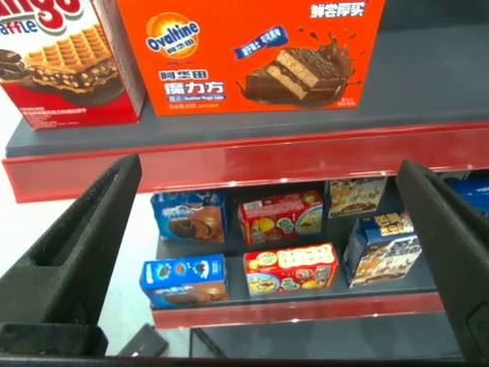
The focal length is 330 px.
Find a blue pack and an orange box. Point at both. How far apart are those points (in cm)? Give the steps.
Blue pack: at (182, 281), depth ≈ 46.5 cm
Orange box: at (236, 55), depth ≈ 21.8 cm
Gap in the image plane ≈ 23.2 cm
Depth gap = 46.5 − 21.8 = 24.7 cm
Straight-line distance = √(gap in the image plane² + depth gap²) = √(23.2² + 24.7²) = 33.9 cm
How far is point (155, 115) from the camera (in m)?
0.26
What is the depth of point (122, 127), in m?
0.26
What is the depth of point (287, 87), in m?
0.23
